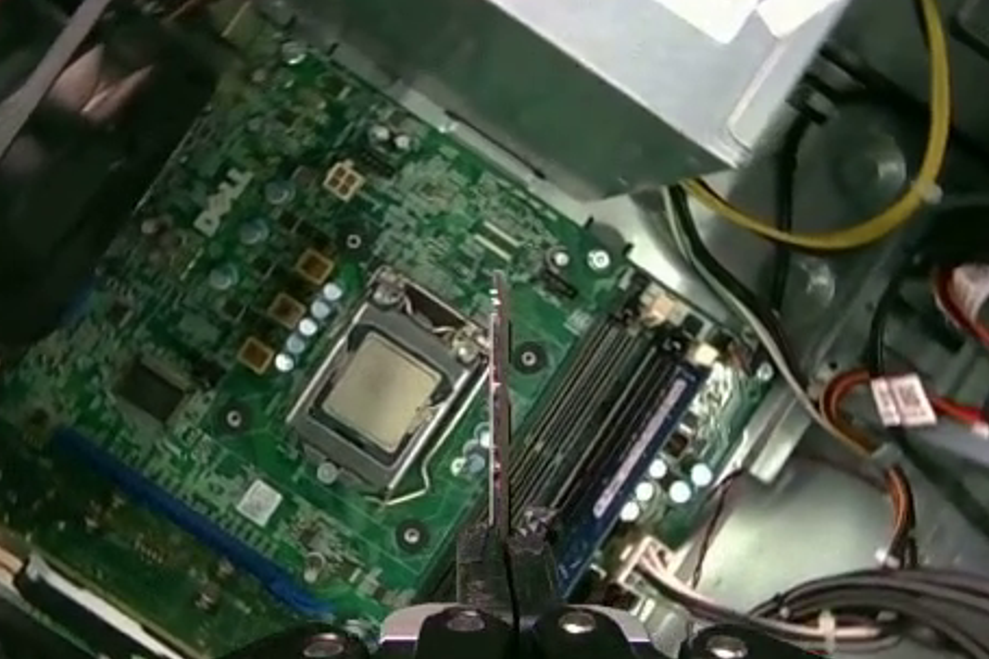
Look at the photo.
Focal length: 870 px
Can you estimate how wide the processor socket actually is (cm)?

4.8 cm

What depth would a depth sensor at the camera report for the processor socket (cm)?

30.1 cm

